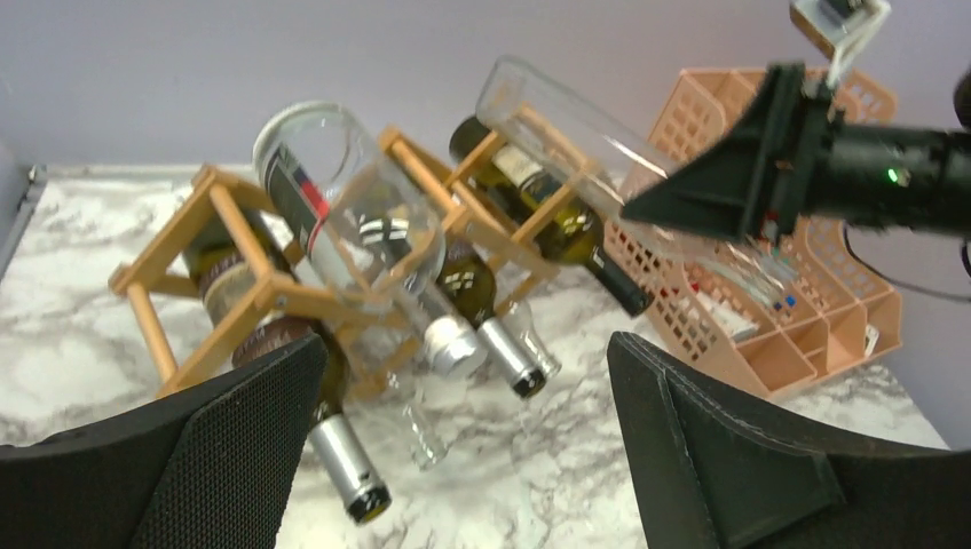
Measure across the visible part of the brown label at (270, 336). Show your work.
Real span ≈ 5.5 cm
Edge pixels: (232, 354), (308, 319)
Span in pixels = √((308 - 232)² + (354 - 319)²) = 84 px
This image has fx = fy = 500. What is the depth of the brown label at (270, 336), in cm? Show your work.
Depth = focal length × real span / span in pixels = 500 × 5.5 / 84 = 32.7 cm
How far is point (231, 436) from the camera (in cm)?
9.3
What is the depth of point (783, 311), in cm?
67.9
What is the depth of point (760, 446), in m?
0.07
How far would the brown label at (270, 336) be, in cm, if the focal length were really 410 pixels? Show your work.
Depth = focal length × real span / span in pixels = 410 × 5.5 / 84 = 26.8 cm
